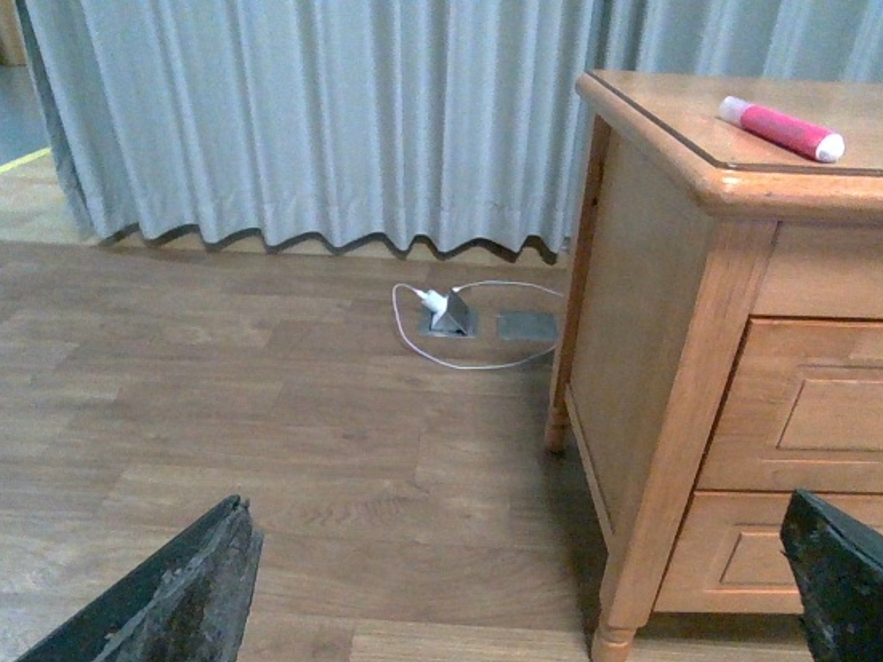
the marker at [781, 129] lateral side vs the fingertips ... right
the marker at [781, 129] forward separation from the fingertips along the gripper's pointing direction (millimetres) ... 352
